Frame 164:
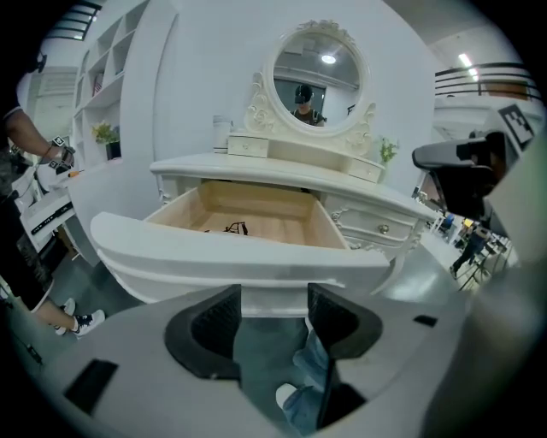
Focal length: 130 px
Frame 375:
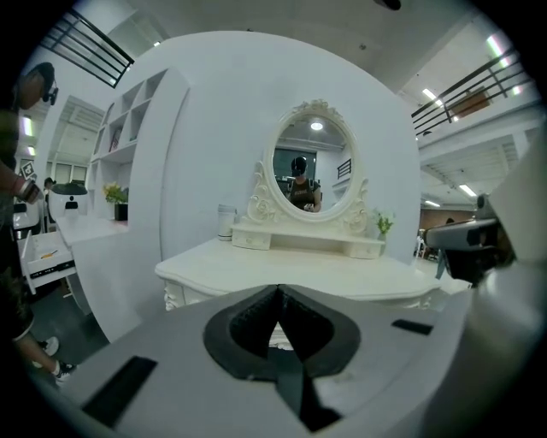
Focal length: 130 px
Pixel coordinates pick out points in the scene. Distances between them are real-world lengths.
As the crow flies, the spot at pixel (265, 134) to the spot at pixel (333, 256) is 75cm.
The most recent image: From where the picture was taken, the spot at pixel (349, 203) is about 63cm away.
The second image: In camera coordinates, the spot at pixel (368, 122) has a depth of 62cm.
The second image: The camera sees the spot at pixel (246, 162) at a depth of 68cm.
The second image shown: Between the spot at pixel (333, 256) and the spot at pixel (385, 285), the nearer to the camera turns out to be the spot at pixel (385, 285).
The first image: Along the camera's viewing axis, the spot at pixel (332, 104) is 49cm out.
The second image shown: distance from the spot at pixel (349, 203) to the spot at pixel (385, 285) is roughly 45cm
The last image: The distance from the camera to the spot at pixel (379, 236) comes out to 61cm.
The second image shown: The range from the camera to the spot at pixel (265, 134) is 66cm.
